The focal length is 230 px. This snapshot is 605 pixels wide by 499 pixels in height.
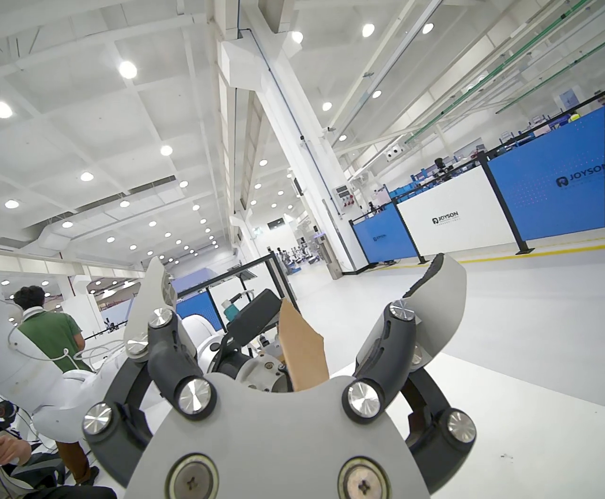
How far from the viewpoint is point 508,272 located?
1.983m

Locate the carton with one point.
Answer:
(302, 350)

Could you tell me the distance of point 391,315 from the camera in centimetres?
8.2

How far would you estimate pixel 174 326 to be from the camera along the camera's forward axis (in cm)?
8.1

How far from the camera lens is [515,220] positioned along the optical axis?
86.33 inches

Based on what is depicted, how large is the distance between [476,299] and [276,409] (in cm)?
245.0

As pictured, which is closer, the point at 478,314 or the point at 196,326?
the point at 196,326

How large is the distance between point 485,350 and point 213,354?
5.631 ft

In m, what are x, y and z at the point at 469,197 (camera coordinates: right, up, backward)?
(2.113, 0.562, -2.532)

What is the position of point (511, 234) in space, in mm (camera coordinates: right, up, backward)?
(2429, 123, -2293)

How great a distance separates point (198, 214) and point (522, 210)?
6.249 m

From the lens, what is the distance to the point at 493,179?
88.29 inches

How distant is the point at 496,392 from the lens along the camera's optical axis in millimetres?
334

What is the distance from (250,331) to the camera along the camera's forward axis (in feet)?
0.798

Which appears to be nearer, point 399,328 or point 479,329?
point 399,328

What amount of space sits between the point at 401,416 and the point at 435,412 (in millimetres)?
427

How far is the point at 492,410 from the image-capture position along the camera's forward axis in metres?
0.311

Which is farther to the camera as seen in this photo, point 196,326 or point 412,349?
point 196,326
